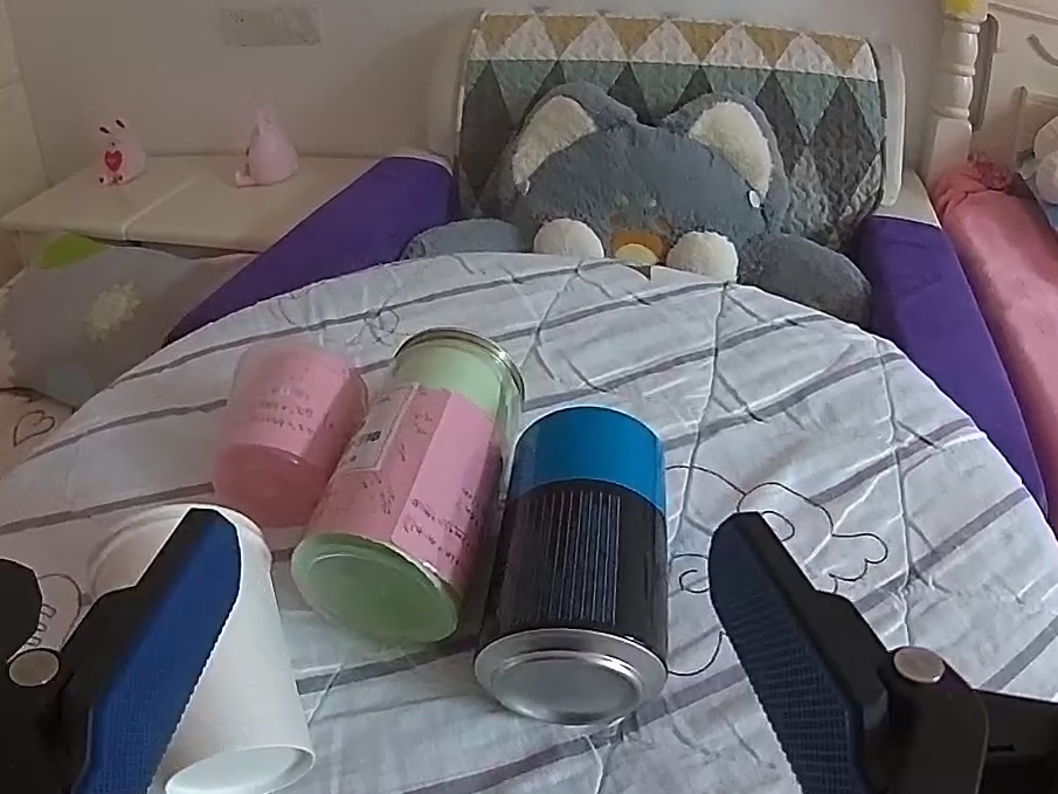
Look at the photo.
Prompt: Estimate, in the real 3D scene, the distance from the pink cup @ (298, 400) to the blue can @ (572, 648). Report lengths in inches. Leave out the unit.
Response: 6.6

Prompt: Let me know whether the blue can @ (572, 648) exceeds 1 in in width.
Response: Yes.

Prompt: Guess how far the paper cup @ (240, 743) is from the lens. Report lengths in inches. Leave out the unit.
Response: 7.1

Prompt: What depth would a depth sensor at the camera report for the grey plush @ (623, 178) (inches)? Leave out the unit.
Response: 36.1

